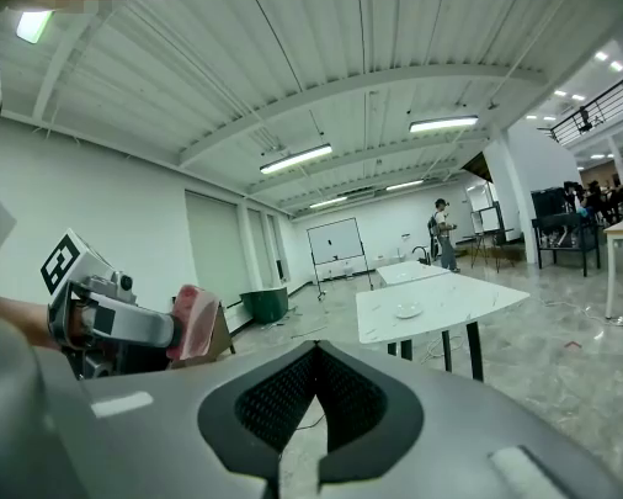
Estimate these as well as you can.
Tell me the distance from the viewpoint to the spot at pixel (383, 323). Roughly 69.9cm.
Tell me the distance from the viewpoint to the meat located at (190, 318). Roughly 12.8cm.
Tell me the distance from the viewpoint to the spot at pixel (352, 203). Roughly 518.2cm.
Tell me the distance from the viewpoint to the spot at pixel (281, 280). Roughly 524.1cm.
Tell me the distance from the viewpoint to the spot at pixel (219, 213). Roughly 366.0cm.
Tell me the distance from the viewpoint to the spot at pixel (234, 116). Roughly 196.5cm.
